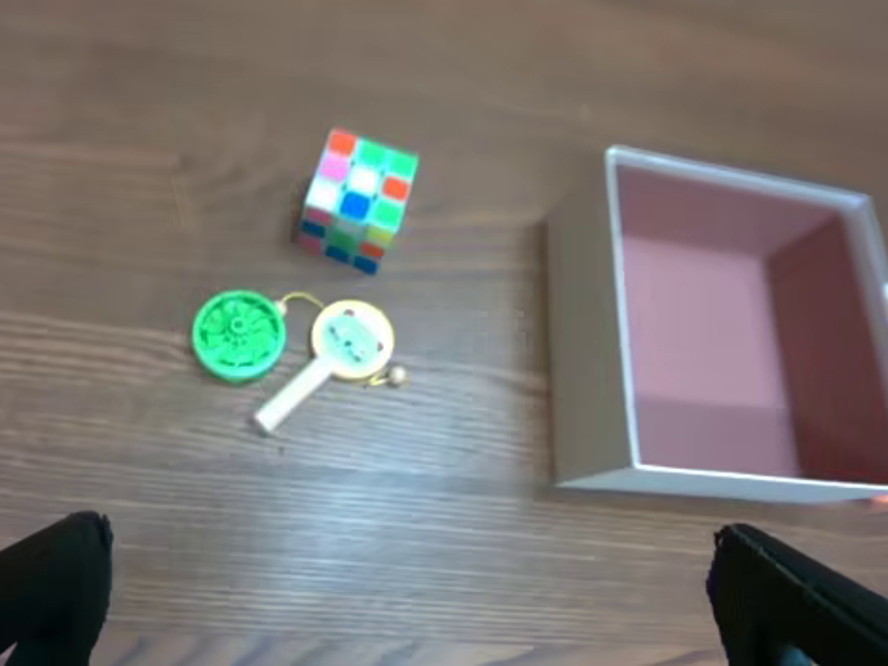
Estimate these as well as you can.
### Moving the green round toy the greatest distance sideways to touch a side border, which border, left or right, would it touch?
right

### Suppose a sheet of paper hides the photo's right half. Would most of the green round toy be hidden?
no

